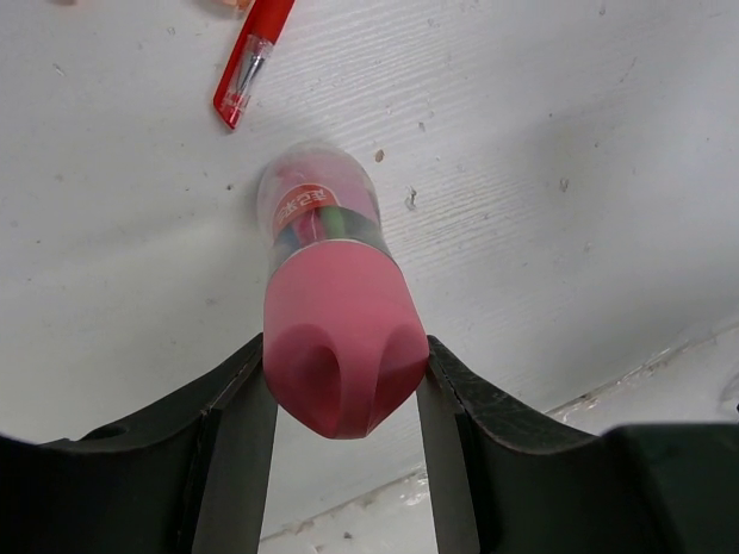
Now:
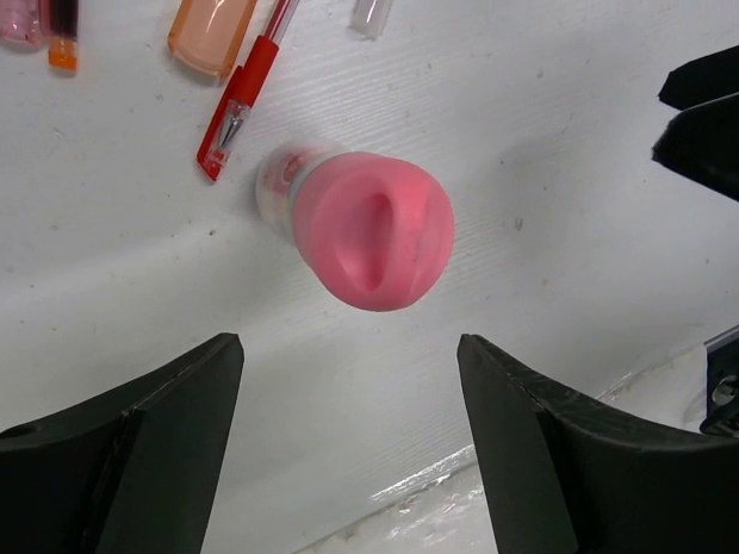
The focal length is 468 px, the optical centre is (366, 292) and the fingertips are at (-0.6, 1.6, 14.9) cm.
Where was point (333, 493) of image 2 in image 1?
[352, 462]
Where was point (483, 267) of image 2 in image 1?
[521, 231]
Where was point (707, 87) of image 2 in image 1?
out of view
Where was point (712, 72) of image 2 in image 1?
out of view
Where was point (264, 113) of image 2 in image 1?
[288, 51]
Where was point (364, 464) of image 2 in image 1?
[385, 433]
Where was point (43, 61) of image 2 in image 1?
out of view
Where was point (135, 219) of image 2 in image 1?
[146, 171]
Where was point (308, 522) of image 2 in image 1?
[326, 489]
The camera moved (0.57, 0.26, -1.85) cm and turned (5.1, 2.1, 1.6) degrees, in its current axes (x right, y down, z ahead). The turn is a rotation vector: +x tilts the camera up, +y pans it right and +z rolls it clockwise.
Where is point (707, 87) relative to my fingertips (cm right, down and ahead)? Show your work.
Match in image 1: out of view, so can't triangulate
Depth: about 16.6 cm
Right of the camera: about 12.2 cm
Down from the camera: about -7.4 cm
Offset = (right, down, depth) - fingertips = (12.2, -7.4, 16.6) - (-0.6, 1.6, 14.9) = (12.8, -9.0, 1.7) cm
If I closed now, would that point be between the fingertips? no
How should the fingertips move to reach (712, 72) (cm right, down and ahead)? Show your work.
Match in image 1: out of view, so can't triangulate
Depth: about 16.4 cm
Right of the camera: about 12.3 cm
Down from the camera: about -7.8 cm
Offset = (right, down, depth) - fingertips = (12.3, -7.8, 16.4) - (-0.6, 1.6, 14.9) = (12.9, -9.4, 1.5) cm
If I closed now, would that point be between the fingertips? no
